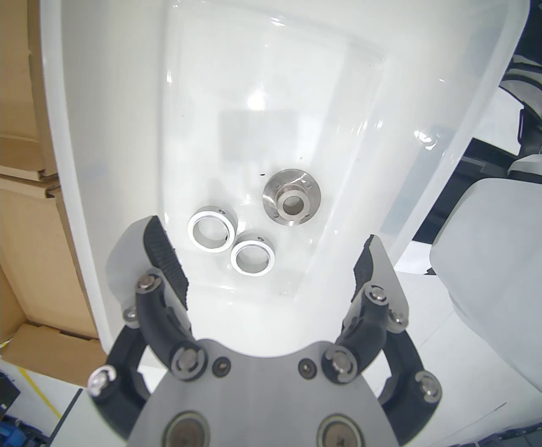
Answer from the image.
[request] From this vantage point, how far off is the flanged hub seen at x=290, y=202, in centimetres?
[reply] 18.2 cm.
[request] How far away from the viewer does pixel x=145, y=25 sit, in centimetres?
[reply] 14.1 cm.
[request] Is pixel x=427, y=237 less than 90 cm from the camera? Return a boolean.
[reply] True
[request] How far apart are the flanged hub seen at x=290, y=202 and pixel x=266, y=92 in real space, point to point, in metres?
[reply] 0.093 m.
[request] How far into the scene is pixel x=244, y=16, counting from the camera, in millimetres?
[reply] 139 mm.
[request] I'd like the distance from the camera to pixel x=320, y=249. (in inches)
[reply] 9.1 in.
